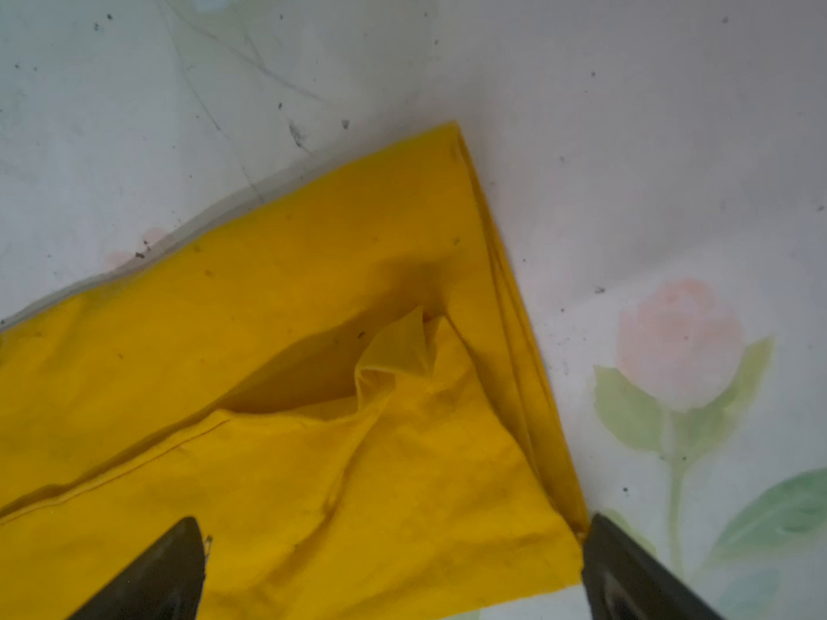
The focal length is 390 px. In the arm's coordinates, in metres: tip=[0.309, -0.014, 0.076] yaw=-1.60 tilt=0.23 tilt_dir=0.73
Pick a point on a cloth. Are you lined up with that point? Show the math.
Cloth: at (296, 387)
Where the gripper would land: (412, 408)
Gap right in the picture ~ -0.047 m
Gap up in the picture ~ 0.004 m
Picture right, in the arm's axes = (cos(yaw), sin(yaw)) = (cos(-1.60), sin(-1.60)) = (-0.029, -1.000)
Picture up, in the arm's axes = (-sin(yaw), cos(yaw)) = (1.000, -0.029)
Move = gap right * picture right + gap up * picture up = -0.047 * (-0.029, -1.000) + 0.004 * (1.000, -0.029) = (0.005, 0.047) m
Goal = tip + move = (0.309, -0.014) + (0.005, 0.047) = (0.314, 0.033) m
Distance to move = sqrt(0.005**2 + 0.047**2) = 0.047 m
Lined up (within 0.02 m)? 0.047 >= 0.02, so no
